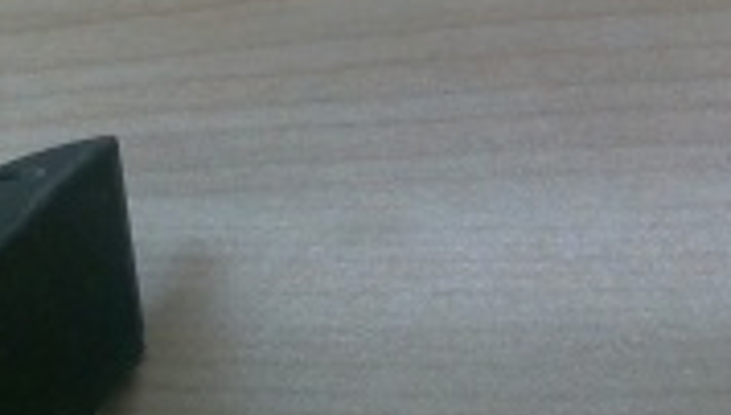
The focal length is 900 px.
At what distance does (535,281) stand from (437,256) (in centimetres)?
1.1

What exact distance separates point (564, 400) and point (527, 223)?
0.020 m

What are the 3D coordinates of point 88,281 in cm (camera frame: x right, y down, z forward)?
(-2.3, 0.6, 8.0)

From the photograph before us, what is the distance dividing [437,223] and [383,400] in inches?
0.80

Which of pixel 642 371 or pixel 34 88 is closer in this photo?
pixel 642 371

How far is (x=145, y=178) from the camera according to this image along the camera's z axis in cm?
11.0

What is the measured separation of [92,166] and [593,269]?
0.054 metres

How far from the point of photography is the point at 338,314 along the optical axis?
0.102m

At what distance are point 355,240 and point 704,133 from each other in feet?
0.143

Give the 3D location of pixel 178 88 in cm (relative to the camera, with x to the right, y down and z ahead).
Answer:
(-2.3, -1.5, 11.4)

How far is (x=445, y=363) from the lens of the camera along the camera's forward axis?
0.322ft

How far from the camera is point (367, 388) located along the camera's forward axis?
9.8 cm

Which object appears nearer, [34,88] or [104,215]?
[104,215]

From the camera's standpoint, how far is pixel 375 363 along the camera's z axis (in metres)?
0.099

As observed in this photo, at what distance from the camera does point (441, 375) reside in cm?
9.8

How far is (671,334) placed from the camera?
0.315 feet

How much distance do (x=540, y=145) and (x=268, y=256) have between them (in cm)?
3.4

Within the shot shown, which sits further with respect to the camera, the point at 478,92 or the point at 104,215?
the point at 478,92

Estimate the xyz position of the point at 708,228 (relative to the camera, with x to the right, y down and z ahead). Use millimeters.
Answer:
(40, 3, 99)

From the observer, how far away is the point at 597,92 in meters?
0.107

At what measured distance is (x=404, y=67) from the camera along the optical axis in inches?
4.39
